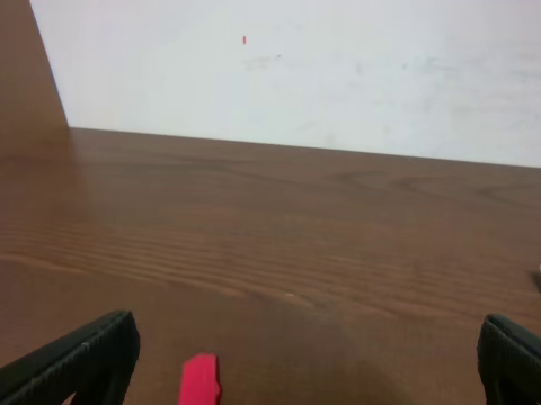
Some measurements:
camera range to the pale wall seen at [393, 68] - 52.0cm
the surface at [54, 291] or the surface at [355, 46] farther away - the surface at [355, 46]
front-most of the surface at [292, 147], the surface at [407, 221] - the surface at [407, 221]
